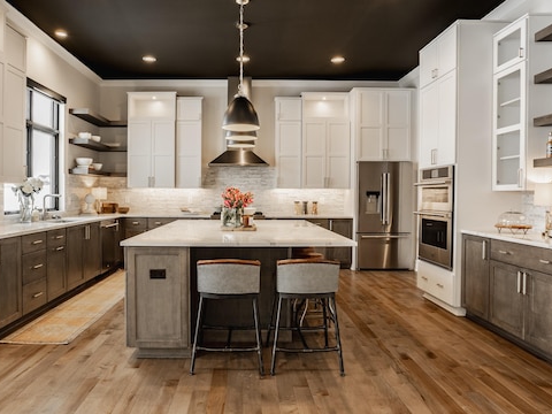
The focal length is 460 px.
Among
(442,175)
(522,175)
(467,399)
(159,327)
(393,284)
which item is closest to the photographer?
(467,399)

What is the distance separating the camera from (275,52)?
6423mm

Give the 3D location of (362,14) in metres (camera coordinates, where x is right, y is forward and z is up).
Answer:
(0.95, 5.16, 2.14)

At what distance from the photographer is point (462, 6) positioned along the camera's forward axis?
4.99 metres

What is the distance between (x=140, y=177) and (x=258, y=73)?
2619 mm

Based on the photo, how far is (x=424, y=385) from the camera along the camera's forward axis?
121 inches

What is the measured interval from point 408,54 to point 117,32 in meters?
4.00

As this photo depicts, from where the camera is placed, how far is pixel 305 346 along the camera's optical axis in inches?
147

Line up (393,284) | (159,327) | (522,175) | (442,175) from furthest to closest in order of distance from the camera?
(393,284) > (442,175) > (522,175) > (159,327)

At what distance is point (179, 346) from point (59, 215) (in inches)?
138

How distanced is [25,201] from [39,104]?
1.61 meters

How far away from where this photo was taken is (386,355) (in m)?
3.61

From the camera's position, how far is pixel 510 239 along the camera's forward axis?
3.97 meters

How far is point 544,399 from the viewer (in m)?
2.92

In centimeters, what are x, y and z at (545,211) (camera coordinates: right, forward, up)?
(247, 441, -4)

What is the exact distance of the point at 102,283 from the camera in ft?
20.6

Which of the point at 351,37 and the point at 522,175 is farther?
the point at 351,37

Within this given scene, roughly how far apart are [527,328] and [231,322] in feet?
7.66

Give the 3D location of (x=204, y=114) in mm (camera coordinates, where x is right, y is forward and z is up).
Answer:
(-1273, 7998, 1631)

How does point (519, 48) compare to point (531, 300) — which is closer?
point (531, 300)

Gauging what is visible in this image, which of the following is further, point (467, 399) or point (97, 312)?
point (97, 312)

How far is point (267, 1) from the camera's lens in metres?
4.71

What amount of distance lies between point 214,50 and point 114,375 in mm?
4630
